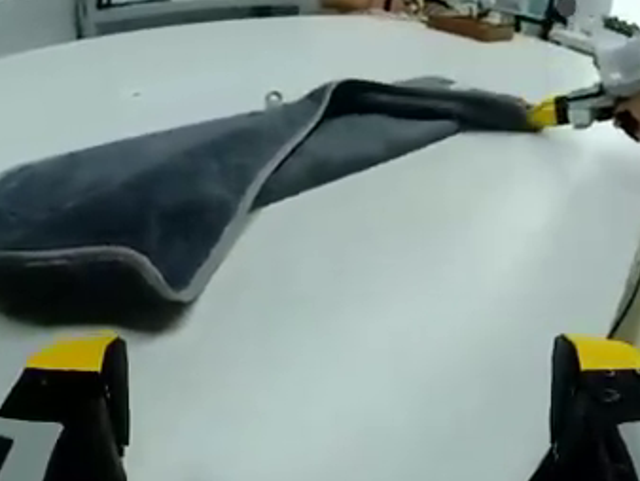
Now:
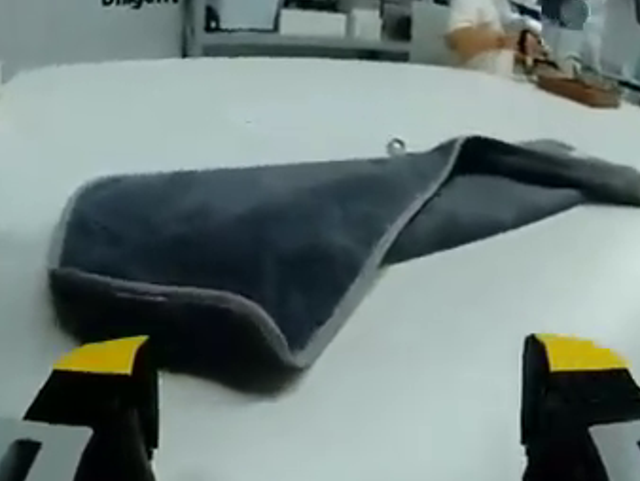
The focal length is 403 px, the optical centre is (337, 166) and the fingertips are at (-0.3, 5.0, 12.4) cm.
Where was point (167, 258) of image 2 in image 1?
[67, 228]
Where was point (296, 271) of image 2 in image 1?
[177, 223]
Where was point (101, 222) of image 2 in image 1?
[11, 209]
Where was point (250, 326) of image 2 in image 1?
[134, 272]
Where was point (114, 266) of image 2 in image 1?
[24, 242]
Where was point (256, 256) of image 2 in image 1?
[142, 215]
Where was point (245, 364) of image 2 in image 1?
[136, 306]
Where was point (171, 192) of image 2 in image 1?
[68, 171]
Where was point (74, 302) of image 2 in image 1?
out of view
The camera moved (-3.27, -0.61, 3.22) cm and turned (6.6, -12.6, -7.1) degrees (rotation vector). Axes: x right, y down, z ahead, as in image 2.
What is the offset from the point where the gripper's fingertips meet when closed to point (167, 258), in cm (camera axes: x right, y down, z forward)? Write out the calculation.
In image 1: (67, 228)
Lens distortion: too large to triangulate
Depth by eye: about 23.9 cm
Right of the camera: about -11.0 cm
Down from the camera: about 5.9 cm
From the fingertips = (right, down, depth) - fingertips = (-11.0, 5.9, 23.9) - (-0.3, 5.0, 12.4) = (-10.7, 0.9, 11.5) cm
Between the fingers? no
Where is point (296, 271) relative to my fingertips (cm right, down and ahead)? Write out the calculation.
In image 1: (177, 223)
Lens distortion: too large to triangulate
Depth by eye: about 24.6 cm
Right of the camera: about -2.6 cm
Down from the camera: about 6.6 cm
From the fingertips = (right, down, depth) - fingertips = (-2.6, 6.6, 24.6) - (-0.3, 5.0, 12.4) = (-2.3, 1.6, 12.2) cm
Between the fingers? no
